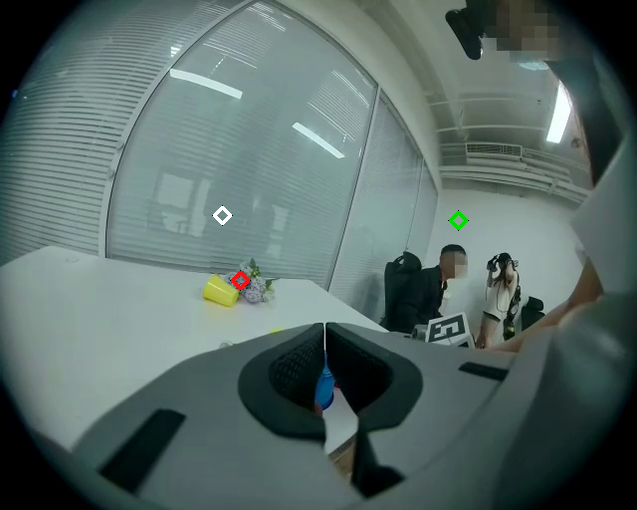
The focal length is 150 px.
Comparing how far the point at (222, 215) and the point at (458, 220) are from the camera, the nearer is the point at (222, 215).
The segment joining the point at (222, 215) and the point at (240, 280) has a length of 269 mm.
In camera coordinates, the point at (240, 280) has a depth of 409 mm.
